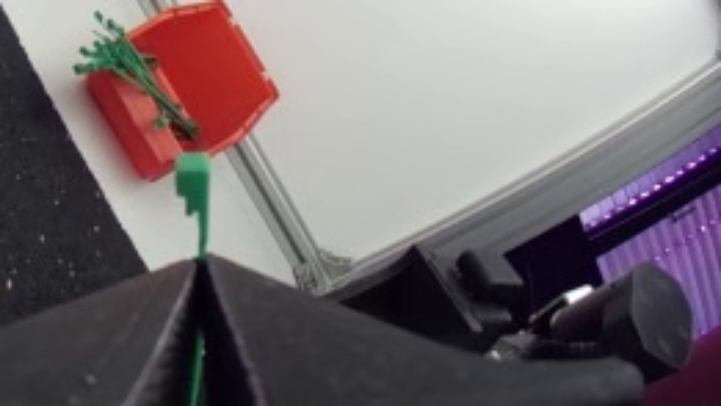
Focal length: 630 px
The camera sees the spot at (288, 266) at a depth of 90.5 cm.
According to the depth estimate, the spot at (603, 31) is 82.2 cm from the camera.
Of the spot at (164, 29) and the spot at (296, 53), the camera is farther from the spot at (296, 53).
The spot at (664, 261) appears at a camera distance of 263.5 cm.
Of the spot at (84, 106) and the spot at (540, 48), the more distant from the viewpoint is the spot at (540, 48).
